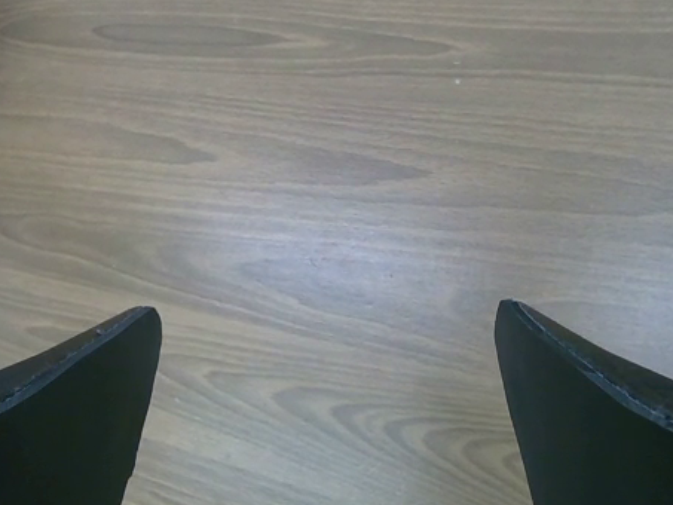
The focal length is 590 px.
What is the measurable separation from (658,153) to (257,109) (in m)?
0.223

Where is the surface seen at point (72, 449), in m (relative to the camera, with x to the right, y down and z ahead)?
(-0.046, 0.034, 0.103)

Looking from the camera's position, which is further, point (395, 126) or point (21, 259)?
point (21, 259)

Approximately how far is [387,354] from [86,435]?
214mm

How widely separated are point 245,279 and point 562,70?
20.7cm

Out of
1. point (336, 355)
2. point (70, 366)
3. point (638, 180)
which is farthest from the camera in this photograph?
point (336, 355)

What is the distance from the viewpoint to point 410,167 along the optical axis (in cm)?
32.0

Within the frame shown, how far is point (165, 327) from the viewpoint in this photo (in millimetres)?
359

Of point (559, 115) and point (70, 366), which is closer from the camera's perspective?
point (70, 366)

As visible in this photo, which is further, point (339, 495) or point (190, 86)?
point (190, 86)

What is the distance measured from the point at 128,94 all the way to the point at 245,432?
0.237 meters

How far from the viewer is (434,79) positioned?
322 mm

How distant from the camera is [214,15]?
1.253 feet

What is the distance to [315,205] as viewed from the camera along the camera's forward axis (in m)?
0.336

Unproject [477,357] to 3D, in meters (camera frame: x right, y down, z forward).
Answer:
(0.070, 0.052, 0.292)

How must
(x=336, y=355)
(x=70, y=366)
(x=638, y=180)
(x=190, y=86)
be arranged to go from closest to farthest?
(x=70, y=366) → (x=638, y=180) → (x=336, y=355) → (x=190, y=86)

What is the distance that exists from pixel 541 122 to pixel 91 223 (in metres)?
0.288

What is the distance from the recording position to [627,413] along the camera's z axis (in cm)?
8.0

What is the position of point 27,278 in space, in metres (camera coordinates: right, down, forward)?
(-0.212, 0.018, 0.404)

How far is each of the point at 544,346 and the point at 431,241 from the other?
0.649 ft

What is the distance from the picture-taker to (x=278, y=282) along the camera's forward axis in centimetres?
33.7

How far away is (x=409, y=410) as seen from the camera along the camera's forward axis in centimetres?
30.0

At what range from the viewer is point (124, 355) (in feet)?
0.413
